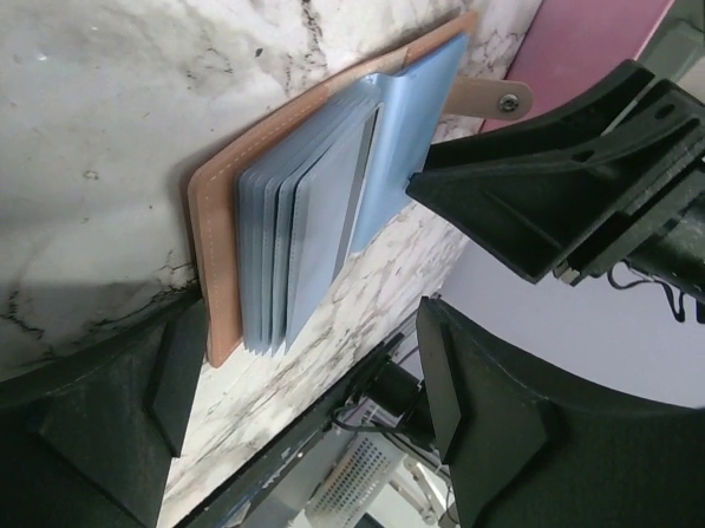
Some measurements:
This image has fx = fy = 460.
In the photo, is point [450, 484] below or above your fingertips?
below

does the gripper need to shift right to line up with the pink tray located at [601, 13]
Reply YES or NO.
YES

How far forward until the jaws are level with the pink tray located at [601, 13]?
around 23.1 cm

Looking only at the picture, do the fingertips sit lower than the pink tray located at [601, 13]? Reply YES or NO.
YES

